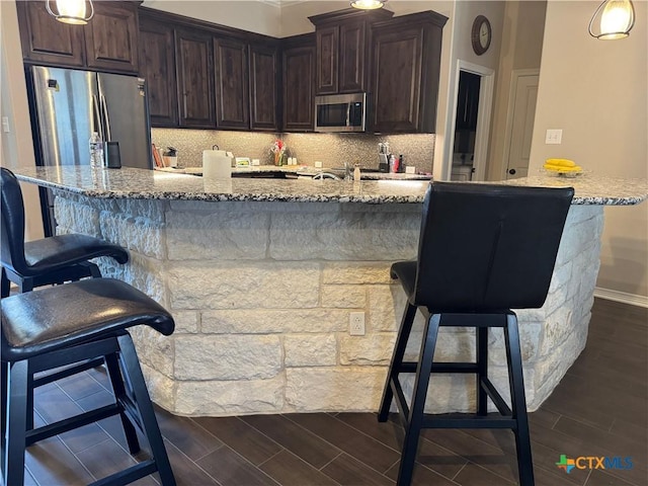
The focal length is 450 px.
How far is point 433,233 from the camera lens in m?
1.36

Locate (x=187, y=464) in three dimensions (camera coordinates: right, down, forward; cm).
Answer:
(-52, 85, 172)

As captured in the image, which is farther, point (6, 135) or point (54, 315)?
point (6, 135)

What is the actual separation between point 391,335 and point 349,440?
0.47 metres

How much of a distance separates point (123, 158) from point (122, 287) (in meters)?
2.76

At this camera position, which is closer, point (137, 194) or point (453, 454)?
point (137, 194)

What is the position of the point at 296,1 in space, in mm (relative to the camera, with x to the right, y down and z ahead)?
(-330, -2858, 5305)

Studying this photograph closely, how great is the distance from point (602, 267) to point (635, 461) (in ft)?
7.76

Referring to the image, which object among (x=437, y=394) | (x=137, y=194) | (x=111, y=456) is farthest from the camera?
(x=437, y=394)

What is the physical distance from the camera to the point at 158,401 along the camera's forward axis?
81.4 inches

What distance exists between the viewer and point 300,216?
1864mm

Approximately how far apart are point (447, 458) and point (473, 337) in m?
0.53

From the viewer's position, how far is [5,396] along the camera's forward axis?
1.58m

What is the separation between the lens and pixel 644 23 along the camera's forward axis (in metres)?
3.33

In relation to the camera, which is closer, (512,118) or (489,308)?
(489,308)

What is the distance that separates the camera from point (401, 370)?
1.88 m

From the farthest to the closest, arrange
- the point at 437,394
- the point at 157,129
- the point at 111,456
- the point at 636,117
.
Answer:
the point at 157,129 > the point at 636,117 > the point at 437,394 > the point at 111,456

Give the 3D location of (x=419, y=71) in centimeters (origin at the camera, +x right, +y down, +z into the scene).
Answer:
(90, -162, 423)

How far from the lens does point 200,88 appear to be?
4.73 meters

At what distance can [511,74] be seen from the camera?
506 cm

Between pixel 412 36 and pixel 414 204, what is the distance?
121 inches

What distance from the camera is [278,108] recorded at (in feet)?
18.0

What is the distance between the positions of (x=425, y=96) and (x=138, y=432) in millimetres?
3713
